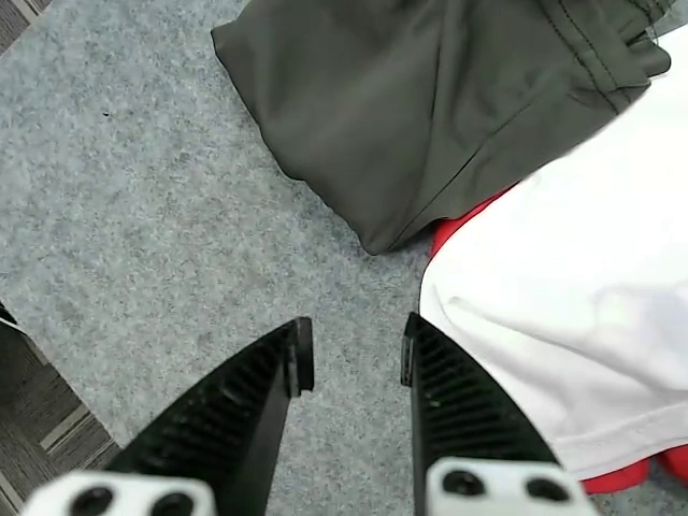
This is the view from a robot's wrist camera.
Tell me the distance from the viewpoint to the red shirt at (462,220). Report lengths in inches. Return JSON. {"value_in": 9.0}
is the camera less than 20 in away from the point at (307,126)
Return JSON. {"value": true}
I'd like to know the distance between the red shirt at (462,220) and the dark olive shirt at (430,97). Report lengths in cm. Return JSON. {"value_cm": 5.8}
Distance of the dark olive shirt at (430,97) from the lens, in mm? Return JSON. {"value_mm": 223}
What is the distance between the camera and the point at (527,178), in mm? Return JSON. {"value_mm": 223}
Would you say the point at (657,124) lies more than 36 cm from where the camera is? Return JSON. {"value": false}
